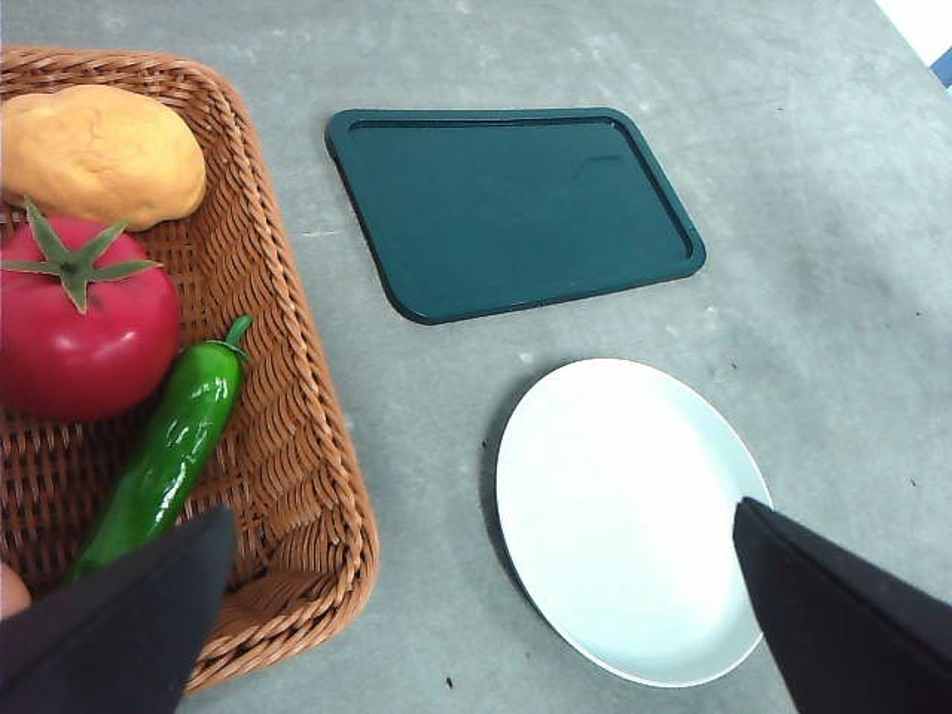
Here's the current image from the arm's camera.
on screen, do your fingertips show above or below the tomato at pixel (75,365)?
below
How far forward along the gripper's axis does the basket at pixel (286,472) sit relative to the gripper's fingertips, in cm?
15.9 cm
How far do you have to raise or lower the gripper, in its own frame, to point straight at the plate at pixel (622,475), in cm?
down by 13.9 cm
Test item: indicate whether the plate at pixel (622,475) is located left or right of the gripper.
right
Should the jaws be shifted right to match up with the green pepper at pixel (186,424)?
no
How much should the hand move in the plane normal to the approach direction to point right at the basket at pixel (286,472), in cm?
left by 9.0 cm, then down by 8.2 cm
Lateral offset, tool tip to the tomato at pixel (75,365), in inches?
left by 5.9 in
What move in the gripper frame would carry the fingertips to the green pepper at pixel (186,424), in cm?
left by 13.0 cm, then down by 5.8 cm, then forward by 15.7 cm
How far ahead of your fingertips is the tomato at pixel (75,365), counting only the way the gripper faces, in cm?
12.3 cm
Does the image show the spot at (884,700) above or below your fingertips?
below
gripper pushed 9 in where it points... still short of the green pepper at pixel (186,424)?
no
